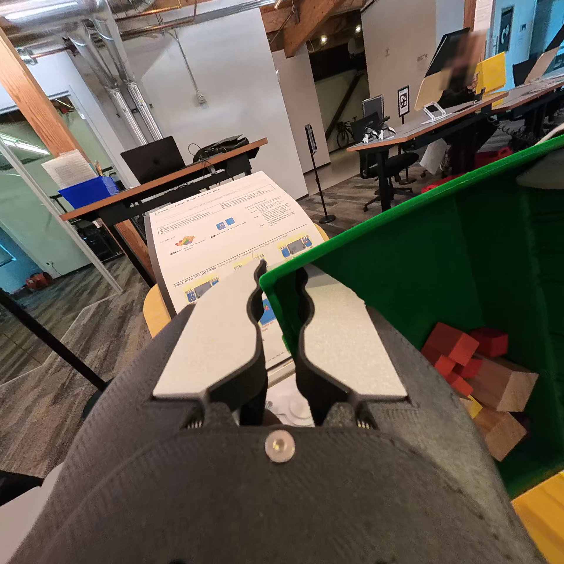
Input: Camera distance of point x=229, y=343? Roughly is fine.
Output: 8 cm
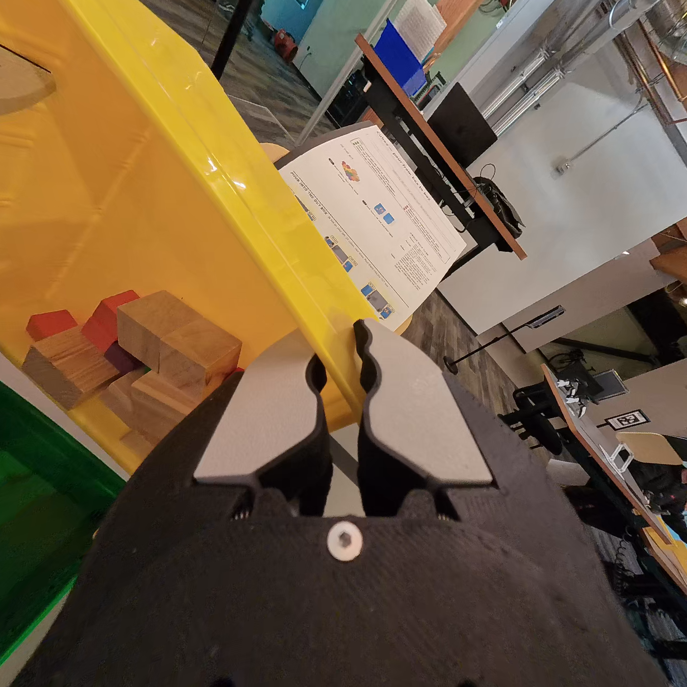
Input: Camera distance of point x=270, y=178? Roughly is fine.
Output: 14 cm
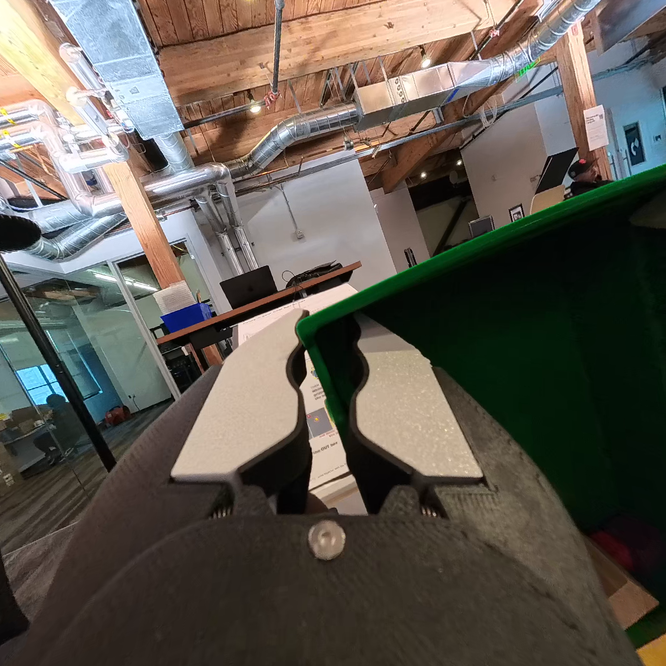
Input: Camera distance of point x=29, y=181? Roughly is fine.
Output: 272 cm
